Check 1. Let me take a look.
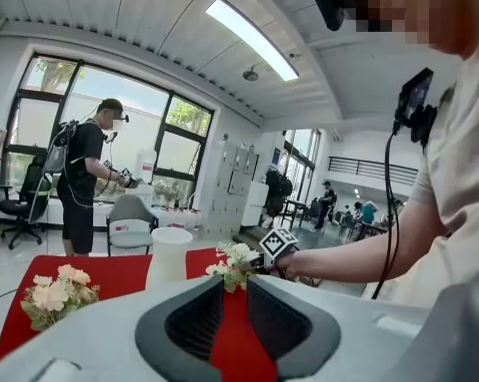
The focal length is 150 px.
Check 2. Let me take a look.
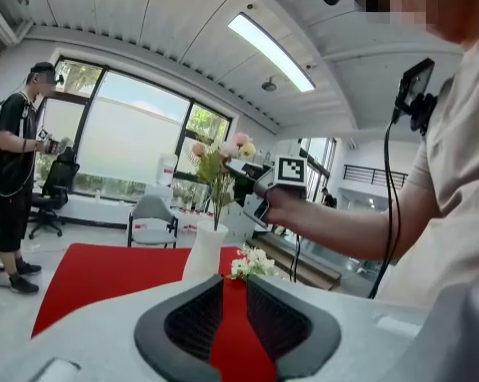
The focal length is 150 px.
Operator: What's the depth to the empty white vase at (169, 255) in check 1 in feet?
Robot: 0.8
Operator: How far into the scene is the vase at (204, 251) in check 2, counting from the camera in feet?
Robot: 1.1
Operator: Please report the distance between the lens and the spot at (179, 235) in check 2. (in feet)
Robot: 8.3
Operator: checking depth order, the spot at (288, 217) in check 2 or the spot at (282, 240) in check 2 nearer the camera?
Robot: spot at (288, 217) in check 2
